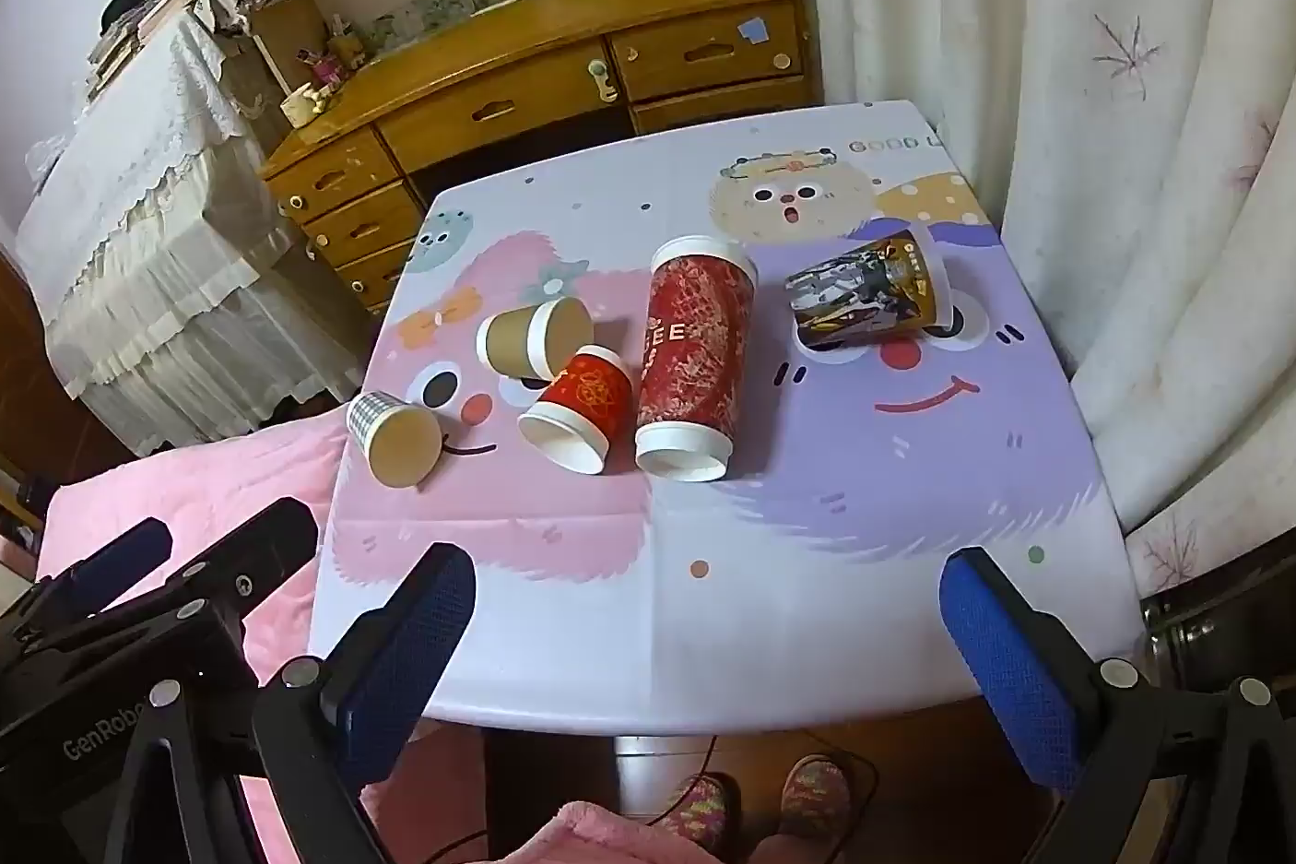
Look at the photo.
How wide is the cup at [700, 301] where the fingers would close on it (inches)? 2.9in
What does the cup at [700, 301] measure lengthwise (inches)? 7.5in
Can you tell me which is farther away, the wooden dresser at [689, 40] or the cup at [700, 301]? the wooden dresser
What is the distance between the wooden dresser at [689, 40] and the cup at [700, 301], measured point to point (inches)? 29.8in
